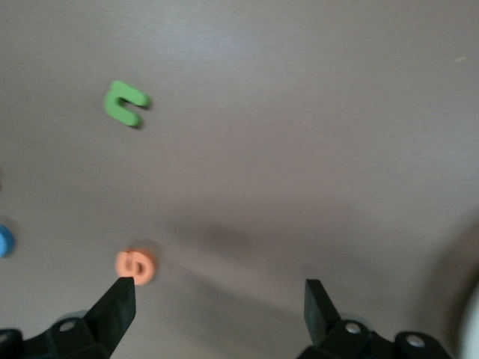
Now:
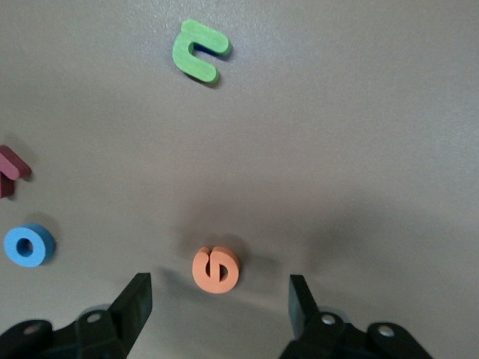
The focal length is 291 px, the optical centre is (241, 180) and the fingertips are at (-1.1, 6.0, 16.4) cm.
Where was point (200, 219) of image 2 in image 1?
[125, 226]
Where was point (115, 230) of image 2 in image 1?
[61, 232]
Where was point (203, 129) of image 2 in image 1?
[129, 159]
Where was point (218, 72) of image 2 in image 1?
[140, 118]
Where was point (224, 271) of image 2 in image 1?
[142, 267]
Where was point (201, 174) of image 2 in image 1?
[128, 192]
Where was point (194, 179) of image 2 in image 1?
[122, 195]
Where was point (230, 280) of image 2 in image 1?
[145, 274]
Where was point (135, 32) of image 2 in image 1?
[76, 86]
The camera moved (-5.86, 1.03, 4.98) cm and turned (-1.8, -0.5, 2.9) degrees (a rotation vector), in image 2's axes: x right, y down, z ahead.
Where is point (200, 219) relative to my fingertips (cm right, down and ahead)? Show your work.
In image 1: (125, 226)
Lens distortion: small
Corrected for the turn = (125, 226) rotated by (1.8, 0.5, -2.9) degrees = (131, 222)
Shift in x = 131 - 200 = -69 px
Pixels from centre = 131 - 241 = -110 px
Depth = (focal length · move right - pixels from centre · move ahead) / shift = (291 · (-5.86) - (-110) · 4.98) / (-69) = (-1705.26 - (-547.8)) / (-69) = -1157.46 / (-69) = 16.8 cm
Right of the camera = (x - centre x) · depth / focal length = (200 - 241) · 16.8 / 291 = -2.4 cm
Down from the camera = (y - centre y) · depth / focal length = (219 - 180) · 16.8 / 291 = 2.3 cm
Offset = (right, down, depth) - fingertips = (-2.4, 2.3, 16.8) - (-1.1, 6.0, 16.4) = (-1.3, -3.7, 0.4) cm
Between the fingers? no
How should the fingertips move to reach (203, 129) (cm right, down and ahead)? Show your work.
In image 1: (129, 159)
Lens distortion: small
Corrected for the turn = (129, 159) rotated by (1.8, 0.5, -2.9) degrees = (130, 156)
Shift in x = 130 - 203 = -73 px
Pixels from centre = 130 - 241 = -111 px
Depth = (focal length · move right - pixels from centre · move ahead) / shift = (291 · (-5.86) - (-111) · 4.98) / (-73) = (-1705.26 - (-552.78)) / (-73) = -1152.48 / (-73) = 15.8 cm
Right of the camera = (x - centre x) · depth / focal length = (203 - 241) · 15.8 / 291 = -2.1 cm
Down from the camera = (y - centre y) · depth / focal length = (129 - 180) · 15.8 / 291 = -2.8 cm
Offset = (right, down, depth) - fingertips = (-2.1, -2.8, 15.8) - (-1.1, 6.0, 16.4) = (-1.0, -8.8, -0.6) cm
Between the fingers? no
